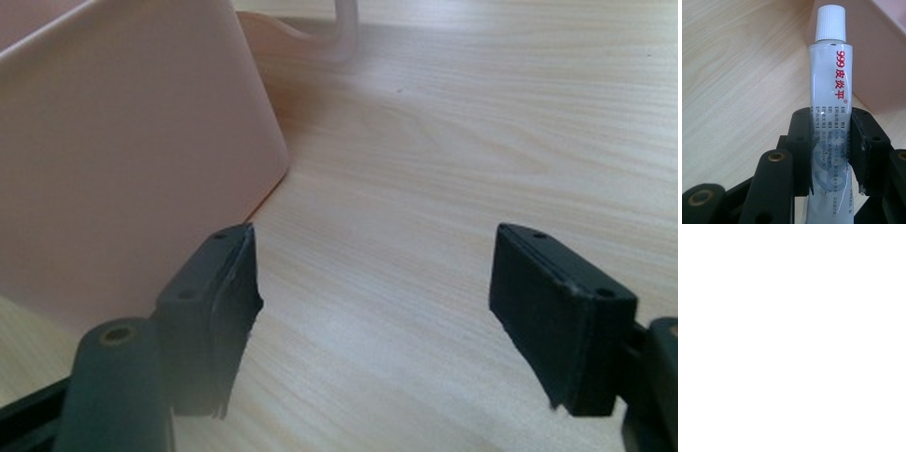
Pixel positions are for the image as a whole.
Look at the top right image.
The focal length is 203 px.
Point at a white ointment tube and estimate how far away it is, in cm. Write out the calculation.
Pixel: (828, 89)
Edge pixels: (812, 114), (850, 114)
Span in pixels = 850 - 812 = 38 px
Physical span ≈ 1.8 cm
Distance = focal length * physical span / span in pixels = 203 * 1.8 / 38 = 9.6 cm
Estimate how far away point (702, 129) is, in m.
0.218
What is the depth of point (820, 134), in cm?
9.7
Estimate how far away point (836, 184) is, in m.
0.096
